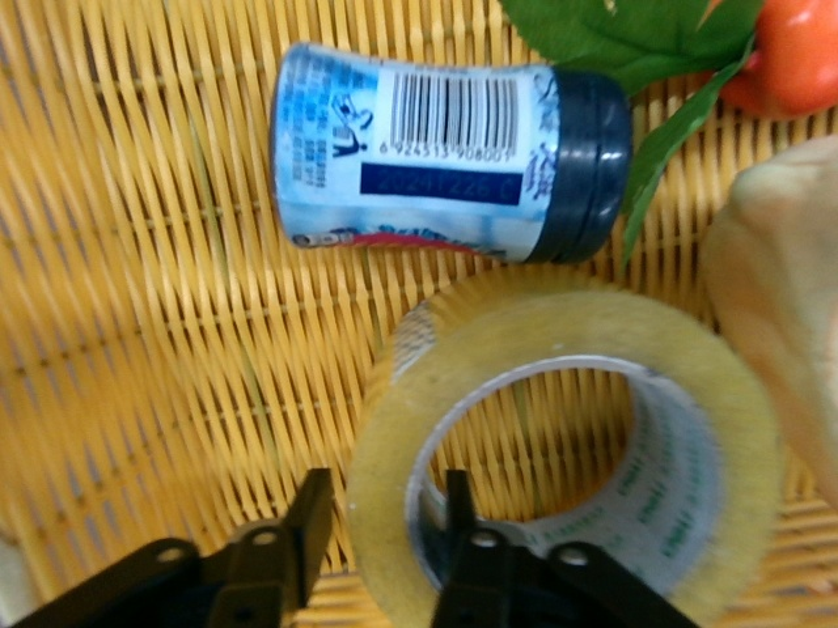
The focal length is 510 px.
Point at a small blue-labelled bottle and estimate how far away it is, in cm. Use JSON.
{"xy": [444, 151], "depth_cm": 10.7}
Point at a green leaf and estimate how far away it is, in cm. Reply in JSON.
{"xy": [630, 39], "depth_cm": 13.1}
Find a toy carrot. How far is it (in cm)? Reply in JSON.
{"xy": [799, 52], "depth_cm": 11.6}
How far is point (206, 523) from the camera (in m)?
0.176
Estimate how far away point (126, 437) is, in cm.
15.2
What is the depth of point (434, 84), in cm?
10.9
